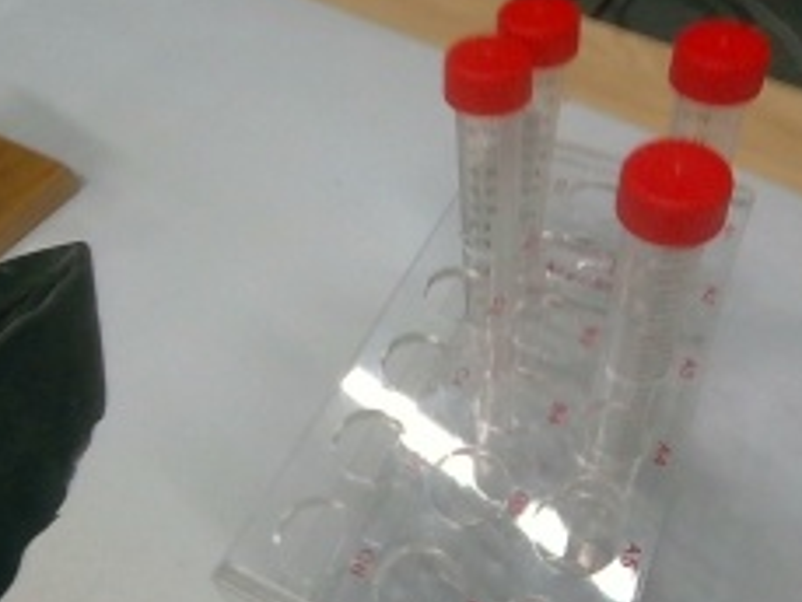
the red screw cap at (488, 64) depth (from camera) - 17 centimeters
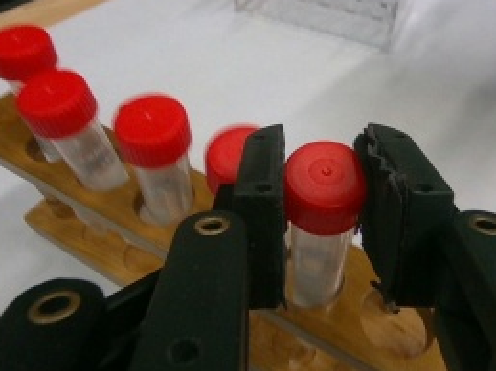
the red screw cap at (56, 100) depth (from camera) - 12 centimeters
